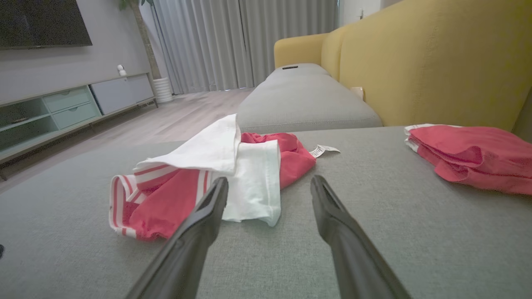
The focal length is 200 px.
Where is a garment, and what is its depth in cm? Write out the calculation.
Location: (264, 161)
Edges: (111, 186), (314, 163)
Apparent size = √((314 - 111)² + (186 - 163)²) = 204 px
Real size ≈ 26.5 cm
Depth = focal length · real size / apparent size = 200 · 26.5 / 204 = 26.0 cm
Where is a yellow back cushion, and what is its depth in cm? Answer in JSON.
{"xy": [331, 69], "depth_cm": 169.8}
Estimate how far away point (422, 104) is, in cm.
53.5
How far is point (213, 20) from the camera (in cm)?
328.7
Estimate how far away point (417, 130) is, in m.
0.321
